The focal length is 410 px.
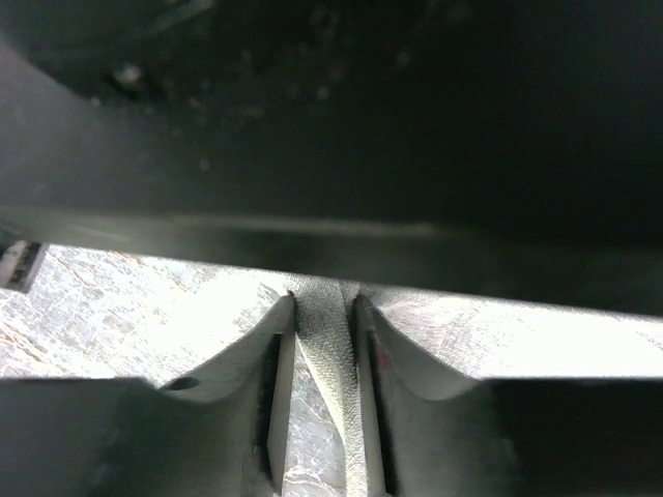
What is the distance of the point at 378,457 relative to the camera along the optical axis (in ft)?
0.250

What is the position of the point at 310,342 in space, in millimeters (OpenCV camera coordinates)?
(-8, 37, 164)

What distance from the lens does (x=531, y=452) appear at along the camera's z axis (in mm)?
31

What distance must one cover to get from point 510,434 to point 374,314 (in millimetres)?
95

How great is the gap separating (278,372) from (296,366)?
91mm

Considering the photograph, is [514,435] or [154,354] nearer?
[514,435]

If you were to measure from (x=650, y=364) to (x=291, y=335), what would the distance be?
17.9 centimetres

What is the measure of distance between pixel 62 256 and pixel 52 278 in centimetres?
1.1

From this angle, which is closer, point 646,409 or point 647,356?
point 646,409

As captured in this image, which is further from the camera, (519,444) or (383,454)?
(383,454)

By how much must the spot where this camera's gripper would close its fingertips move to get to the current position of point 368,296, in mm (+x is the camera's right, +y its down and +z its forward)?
(18, -1, 19)

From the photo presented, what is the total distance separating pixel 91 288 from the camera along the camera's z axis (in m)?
0.165

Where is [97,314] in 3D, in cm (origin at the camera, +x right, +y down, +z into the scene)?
(-9.7, 2.7, 16.8)

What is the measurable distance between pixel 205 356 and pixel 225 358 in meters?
0.095

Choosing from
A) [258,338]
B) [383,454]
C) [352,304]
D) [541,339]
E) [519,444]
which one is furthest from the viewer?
[541,339]

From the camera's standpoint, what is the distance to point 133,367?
0.175 metres

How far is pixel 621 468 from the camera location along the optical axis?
3.0 cm

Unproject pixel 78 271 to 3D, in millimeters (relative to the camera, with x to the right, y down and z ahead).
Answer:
(-102, 9, 163)

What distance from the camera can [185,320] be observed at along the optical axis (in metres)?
0.171

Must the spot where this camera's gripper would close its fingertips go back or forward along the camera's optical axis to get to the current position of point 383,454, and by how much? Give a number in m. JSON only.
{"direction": "back", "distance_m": 0.078}

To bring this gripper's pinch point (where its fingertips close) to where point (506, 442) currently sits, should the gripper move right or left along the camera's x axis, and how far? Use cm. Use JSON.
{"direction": "right", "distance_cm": 1.6}

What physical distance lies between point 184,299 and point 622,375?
0.204m

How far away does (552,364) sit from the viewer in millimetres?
187

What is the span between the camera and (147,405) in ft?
0.115

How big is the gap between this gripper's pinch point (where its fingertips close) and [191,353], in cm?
6.8

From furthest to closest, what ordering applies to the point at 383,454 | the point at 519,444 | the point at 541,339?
the point at 541,339 > the point at 383,454 > the point at 519,444

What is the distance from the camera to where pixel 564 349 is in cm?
18.5
